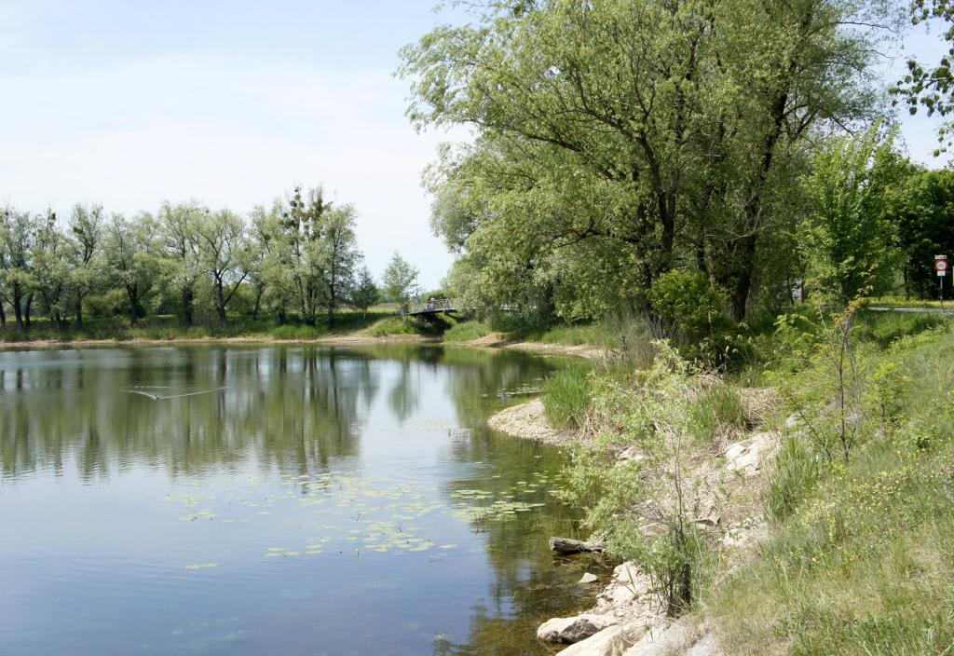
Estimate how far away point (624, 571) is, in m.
8.477
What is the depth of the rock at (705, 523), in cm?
838.7
